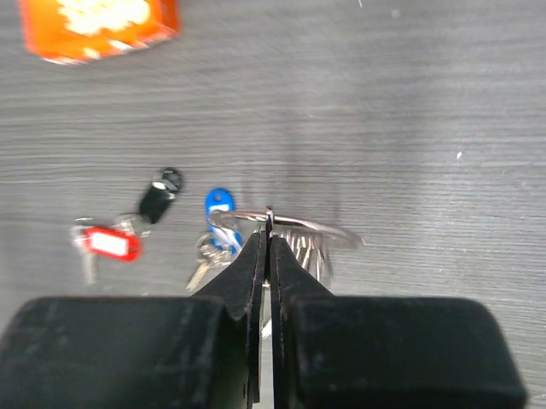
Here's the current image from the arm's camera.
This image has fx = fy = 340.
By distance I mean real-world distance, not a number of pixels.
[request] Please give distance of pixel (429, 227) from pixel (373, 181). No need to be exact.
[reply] 5 centimetres.
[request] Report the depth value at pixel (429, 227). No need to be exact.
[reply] 21 centimetres.
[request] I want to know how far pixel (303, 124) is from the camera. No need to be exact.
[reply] 22 centimetres.
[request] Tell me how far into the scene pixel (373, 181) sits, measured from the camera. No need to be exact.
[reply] 21 centimetres.
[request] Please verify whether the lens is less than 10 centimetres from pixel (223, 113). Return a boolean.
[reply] False
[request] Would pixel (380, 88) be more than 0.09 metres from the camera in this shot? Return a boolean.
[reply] True
